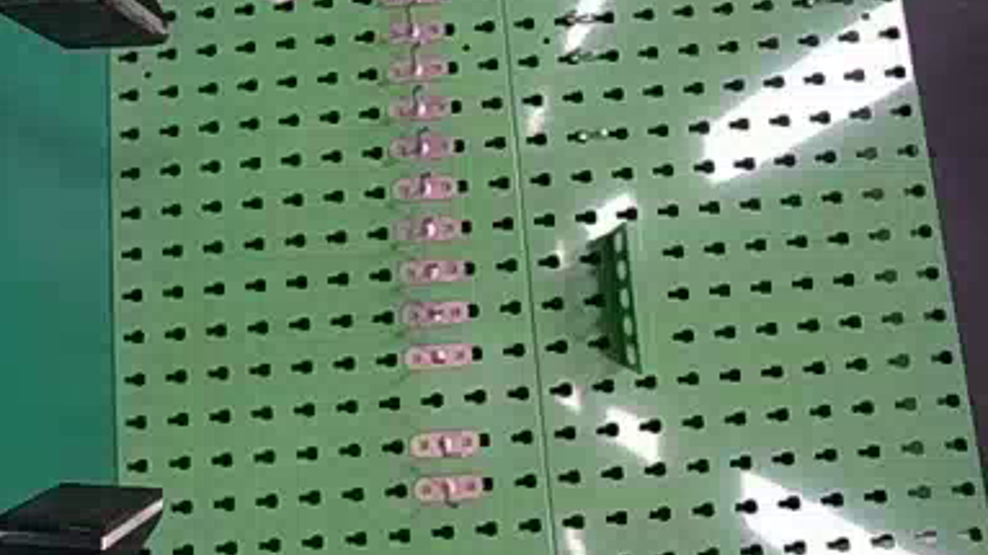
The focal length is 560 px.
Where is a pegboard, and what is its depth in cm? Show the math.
Position in the image: (708, 396)
Endpoints: (117, 260), (942, 260)
Span in pixels = 942 - 117 = 825 px
Real span ≈ 99.0 cm
Depth = focal length · real span / span in pixels = 560 · 99.0 / 825 = 67.2 cm
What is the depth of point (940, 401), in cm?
66.3
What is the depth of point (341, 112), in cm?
68.3
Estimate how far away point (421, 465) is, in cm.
64.2
